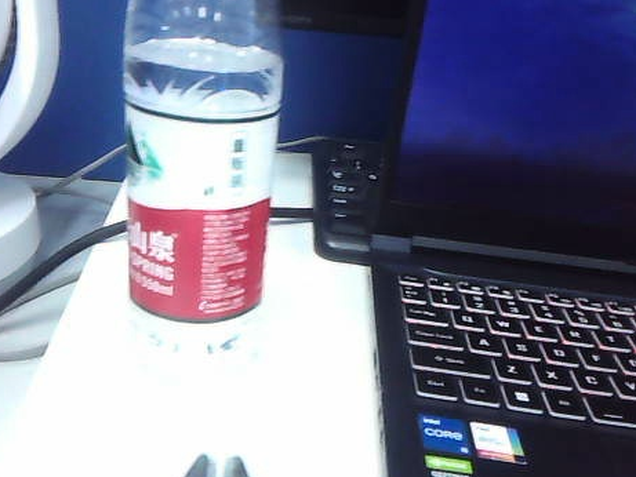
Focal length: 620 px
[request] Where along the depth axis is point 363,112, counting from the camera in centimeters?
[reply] 63.4 centimeters.
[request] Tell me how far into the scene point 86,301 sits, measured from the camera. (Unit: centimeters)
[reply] 33.4 centimeters.
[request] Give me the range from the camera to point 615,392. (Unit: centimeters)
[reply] 29.9 centimeters.
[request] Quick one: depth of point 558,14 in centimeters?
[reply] 33.4 centimeters.
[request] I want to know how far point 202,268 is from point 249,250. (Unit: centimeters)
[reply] 2.2 centimeters.
